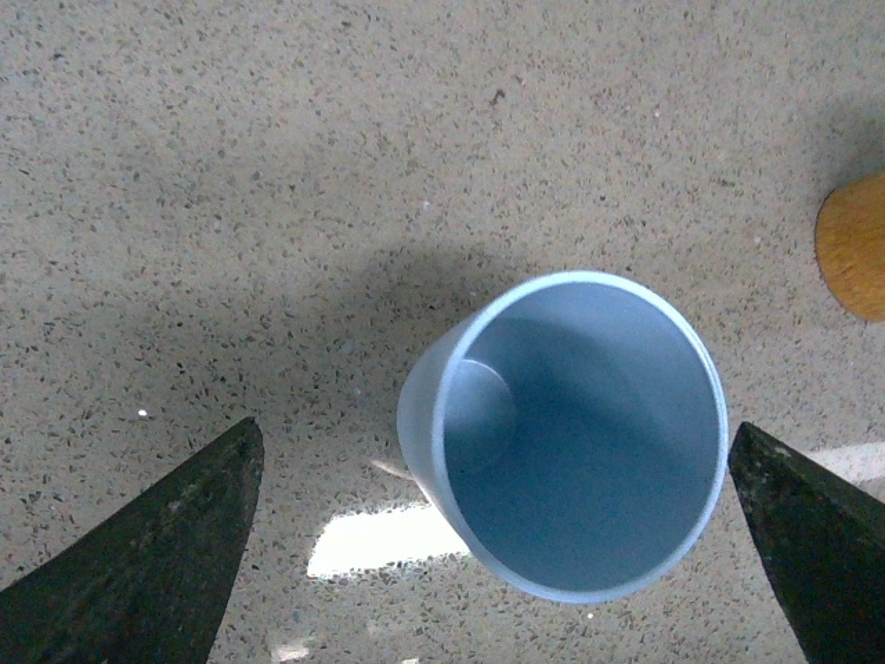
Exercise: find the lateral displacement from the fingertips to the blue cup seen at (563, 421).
That's 35 mm right.
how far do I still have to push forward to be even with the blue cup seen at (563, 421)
Approximately 80 mm.
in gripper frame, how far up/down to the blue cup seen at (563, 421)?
Move the gripper 55 mm down.
